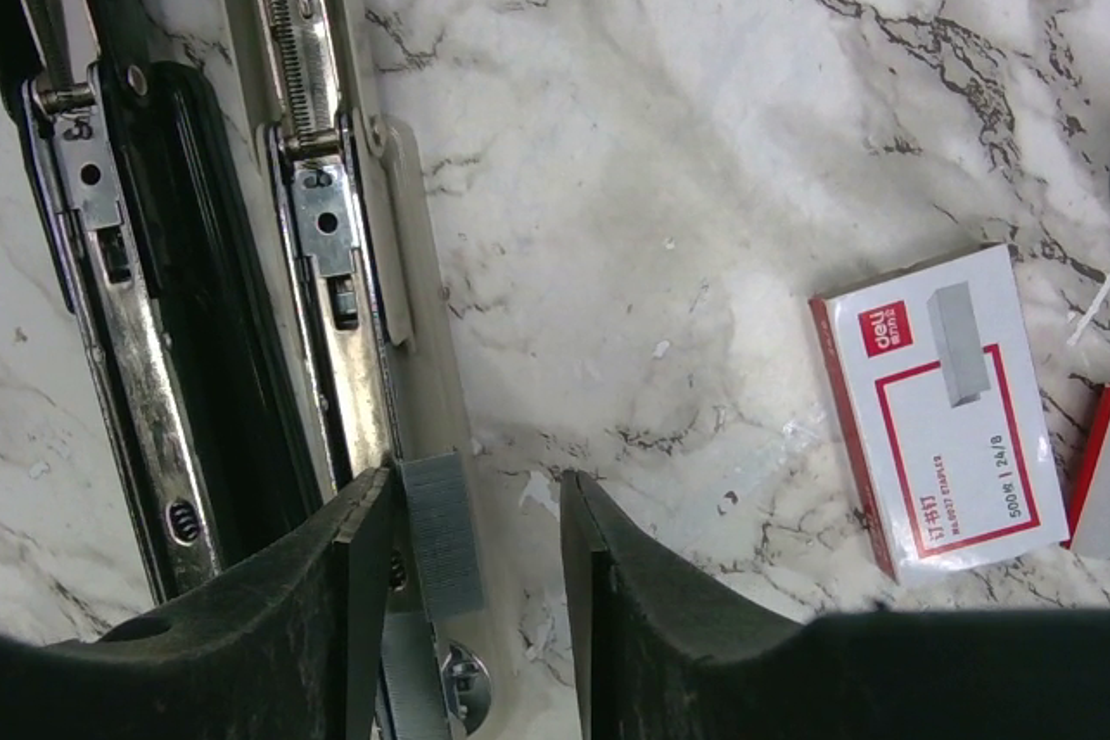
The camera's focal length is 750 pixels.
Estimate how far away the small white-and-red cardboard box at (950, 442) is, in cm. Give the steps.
Physical size: about 6.8 cm
Edges: (908, 271), (981, 564)
Size in the image = sqrt((981 - 908)^2 + (564 - 271)^2) = 302 px
Depth = focal length * physical size / size in the image = 750 * 6.8 / 302 = 16.9 cm
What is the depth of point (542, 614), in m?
0.186
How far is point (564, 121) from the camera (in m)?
0.165
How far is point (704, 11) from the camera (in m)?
0.159
